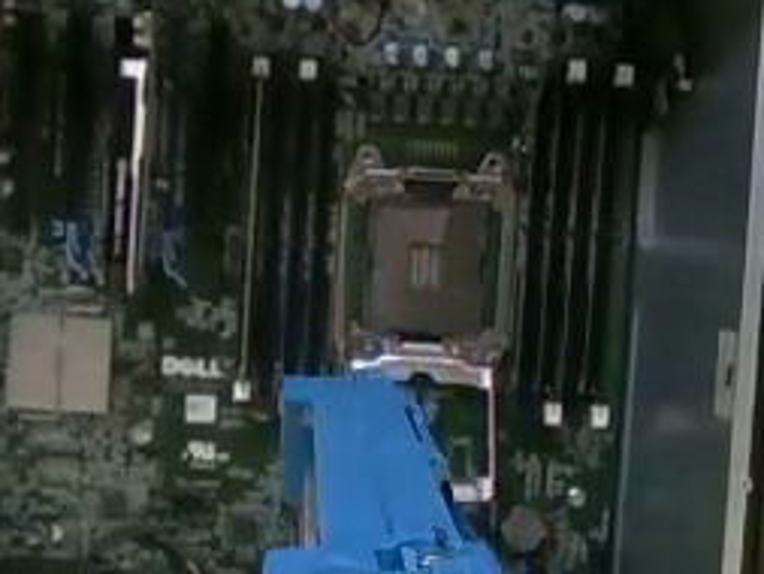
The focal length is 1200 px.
The motherboard @ (218, 167) lies at roughly 0.526 m from the camera.
A grasp on the square chip @ (427, 243) requires a jaw opening of about 0.052 m.
Measured from the camera, the square chip @ (427, 243) is 0.526 m away.
